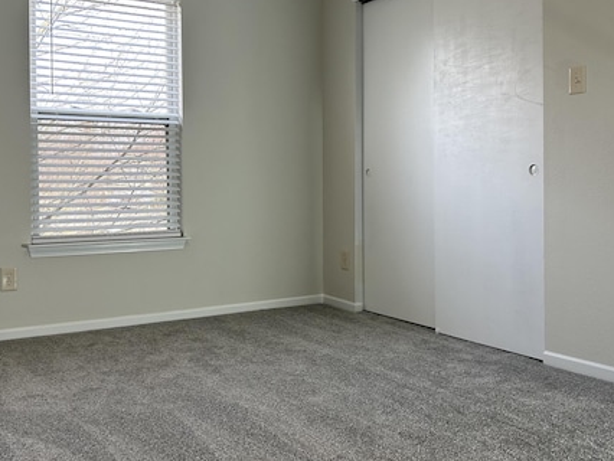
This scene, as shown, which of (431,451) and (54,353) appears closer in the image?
(431,451)

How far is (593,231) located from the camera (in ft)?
9.37

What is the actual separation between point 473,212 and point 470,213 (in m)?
0.02

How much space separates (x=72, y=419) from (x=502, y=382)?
5.59ft

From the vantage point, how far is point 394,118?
13.1 ft

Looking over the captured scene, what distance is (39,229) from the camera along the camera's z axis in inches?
142

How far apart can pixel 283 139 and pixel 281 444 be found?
2605 mm

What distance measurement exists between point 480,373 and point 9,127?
2.69m

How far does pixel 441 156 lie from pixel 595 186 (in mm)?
948

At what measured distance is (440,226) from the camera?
3.64m

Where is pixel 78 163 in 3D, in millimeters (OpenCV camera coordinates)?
(-1291, -380, 3697)

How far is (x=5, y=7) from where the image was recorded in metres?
3.45

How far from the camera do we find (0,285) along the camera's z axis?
11.6 ft

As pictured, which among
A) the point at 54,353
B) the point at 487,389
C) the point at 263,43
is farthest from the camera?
the point at 263,43

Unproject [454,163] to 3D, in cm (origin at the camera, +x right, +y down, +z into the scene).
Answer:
(79, -36, 354)

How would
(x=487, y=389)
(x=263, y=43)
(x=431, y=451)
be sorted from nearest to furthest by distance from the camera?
(x=431, y=451), (x=487, y=389), (x=263, y=43)

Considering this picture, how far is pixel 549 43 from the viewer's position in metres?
2.97

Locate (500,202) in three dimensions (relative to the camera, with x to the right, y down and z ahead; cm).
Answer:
(96, -14, 330)

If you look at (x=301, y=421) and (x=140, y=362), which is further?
(x=140, y=362)

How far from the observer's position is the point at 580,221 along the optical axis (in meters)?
2.90

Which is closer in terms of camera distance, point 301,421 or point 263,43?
point 301,421

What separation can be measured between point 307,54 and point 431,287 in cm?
182

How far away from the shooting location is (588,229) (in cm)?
287
